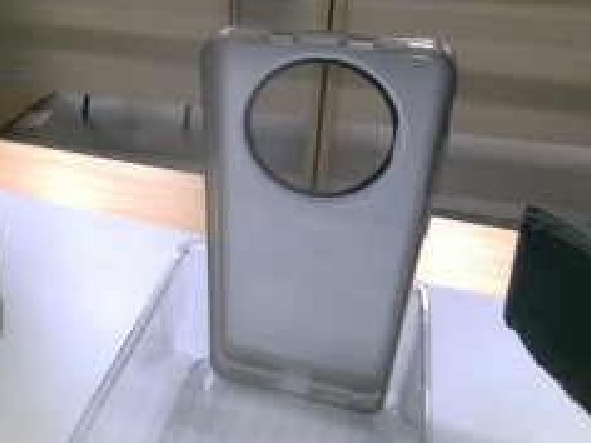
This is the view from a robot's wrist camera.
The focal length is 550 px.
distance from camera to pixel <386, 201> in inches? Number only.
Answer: 7.9
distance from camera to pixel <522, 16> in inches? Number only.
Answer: 50.8
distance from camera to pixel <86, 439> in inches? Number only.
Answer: 6.2
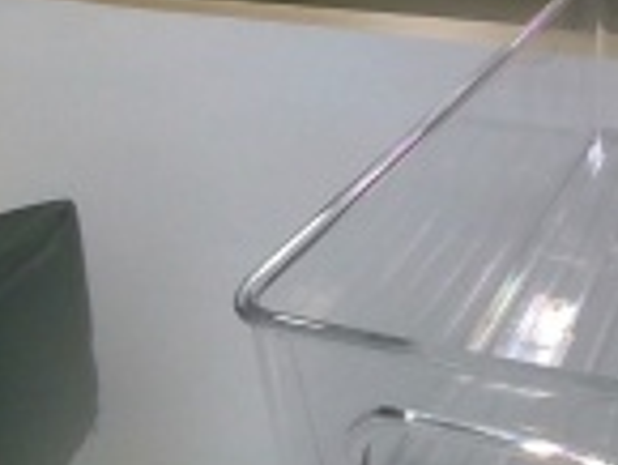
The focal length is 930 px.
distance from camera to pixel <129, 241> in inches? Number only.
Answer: 13.4
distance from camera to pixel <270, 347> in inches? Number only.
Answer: 6.4
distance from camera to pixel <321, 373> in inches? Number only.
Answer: 6.3
